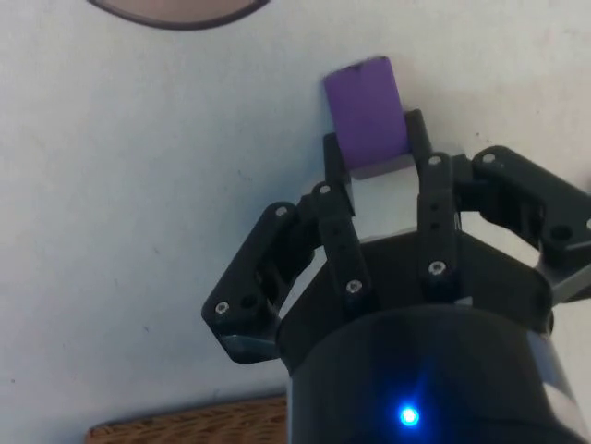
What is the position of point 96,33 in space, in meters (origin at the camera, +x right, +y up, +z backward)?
(-0.081, 0.080, -0.229)

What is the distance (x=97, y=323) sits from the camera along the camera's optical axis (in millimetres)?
347

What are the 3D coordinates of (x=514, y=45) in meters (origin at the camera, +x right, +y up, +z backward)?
(0.090, 0.077, -0.235)

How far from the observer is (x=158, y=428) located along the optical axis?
0.401 m

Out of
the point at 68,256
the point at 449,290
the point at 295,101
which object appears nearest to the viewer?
the point at 449,290

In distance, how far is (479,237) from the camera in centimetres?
30.6

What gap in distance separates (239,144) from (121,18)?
2.86 inches

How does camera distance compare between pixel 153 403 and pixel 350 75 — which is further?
pixel 153 403

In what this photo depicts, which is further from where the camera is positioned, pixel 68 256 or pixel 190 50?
pixel 68 256

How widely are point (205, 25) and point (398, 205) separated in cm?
12.9

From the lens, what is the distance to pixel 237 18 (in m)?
0.226

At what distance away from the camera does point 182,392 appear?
15.75 inches

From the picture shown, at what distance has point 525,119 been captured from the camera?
258mm

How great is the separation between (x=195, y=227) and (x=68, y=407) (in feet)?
0.668

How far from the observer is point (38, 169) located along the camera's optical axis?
0.272 metres

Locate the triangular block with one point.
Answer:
(367,105)

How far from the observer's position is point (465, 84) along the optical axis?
246 millimetres

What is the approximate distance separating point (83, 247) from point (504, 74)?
0.227m
